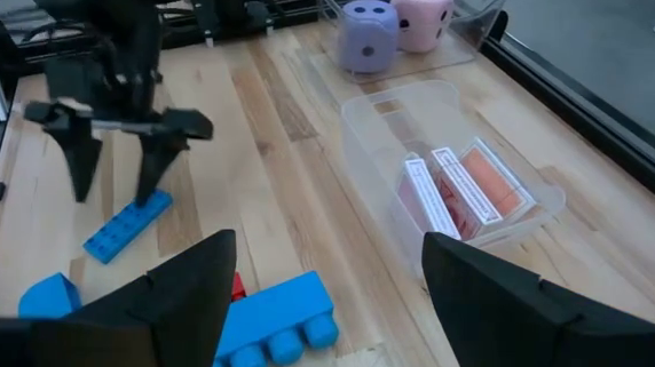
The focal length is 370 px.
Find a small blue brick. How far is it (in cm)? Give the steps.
Location: (131, 221)
Edge pixels: (93, 255), (162, 192)
Apparent size = sqrt((162 - 93)^2 + (255 - 192)^2) = 93 px
Real size: about 9.4 cm
Distance from the camera = focal length * real size / apparent size = 370 * 9.4 / 93 = 37.4 cm
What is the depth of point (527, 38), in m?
2.33
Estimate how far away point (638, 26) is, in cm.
237.9
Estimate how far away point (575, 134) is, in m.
0.48
